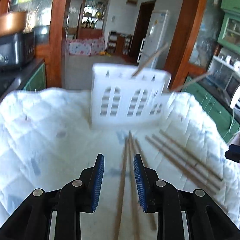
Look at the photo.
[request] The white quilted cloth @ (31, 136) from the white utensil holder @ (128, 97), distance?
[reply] Around 24.0 cm, point to point.
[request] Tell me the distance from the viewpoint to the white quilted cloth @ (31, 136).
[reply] 26.0 cm from the camera.
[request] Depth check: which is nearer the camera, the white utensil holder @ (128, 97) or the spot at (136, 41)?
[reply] That would be the white utensil holder @ (128, 97).
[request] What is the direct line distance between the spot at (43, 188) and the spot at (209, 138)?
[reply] They're about 48.6 cm apart.
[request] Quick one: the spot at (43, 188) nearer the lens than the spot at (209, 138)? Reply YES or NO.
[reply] YES
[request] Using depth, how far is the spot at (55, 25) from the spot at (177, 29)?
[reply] Around 117.1 cm.
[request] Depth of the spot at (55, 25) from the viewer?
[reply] It's roughly 67.6 cm from the lens.
